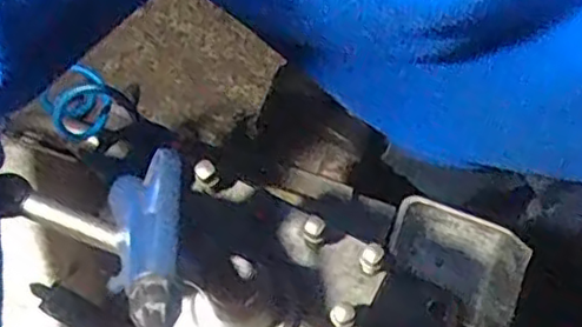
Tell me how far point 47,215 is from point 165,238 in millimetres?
85

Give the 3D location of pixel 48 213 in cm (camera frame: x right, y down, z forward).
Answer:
(-12.5, 2.6, 38.7)

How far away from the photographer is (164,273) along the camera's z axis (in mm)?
327

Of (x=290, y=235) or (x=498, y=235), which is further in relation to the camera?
(x=498, y=235)

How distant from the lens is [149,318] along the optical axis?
12.45 inches

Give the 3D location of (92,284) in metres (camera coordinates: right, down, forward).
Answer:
(-0.156, 0.095, 0.588)

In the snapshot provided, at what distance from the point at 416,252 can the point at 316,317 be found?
256 mm

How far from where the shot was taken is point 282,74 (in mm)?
705

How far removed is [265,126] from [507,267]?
0.273 m

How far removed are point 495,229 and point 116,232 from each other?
0.424 meters

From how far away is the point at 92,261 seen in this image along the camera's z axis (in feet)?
1.942

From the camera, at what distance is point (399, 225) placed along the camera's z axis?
68.9cm

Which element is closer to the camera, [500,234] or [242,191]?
[242,191]

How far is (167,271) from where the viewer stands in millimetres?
328

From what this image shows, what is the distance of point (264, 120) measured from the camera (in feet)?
2.295

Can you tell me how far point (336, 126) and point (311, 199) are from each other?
0.268ft

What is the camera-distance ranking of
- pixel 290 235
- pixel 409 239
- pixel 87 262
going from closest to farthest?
pixel 290 235 → pixel 87 262 → pixel 409 239

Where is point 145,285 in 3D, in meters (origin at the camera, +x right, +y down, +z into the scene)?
(-0.063, 0.053, 0.323)

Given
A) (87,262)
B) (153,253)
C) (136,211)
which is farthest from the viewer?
(87,262)

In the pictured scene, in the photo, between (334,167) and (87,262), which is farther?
(334,167)

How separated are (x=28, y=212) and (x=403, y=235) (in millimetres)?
382

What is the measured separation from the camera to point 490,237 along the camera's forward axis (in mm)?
701

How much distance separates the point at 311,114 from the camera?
704mm
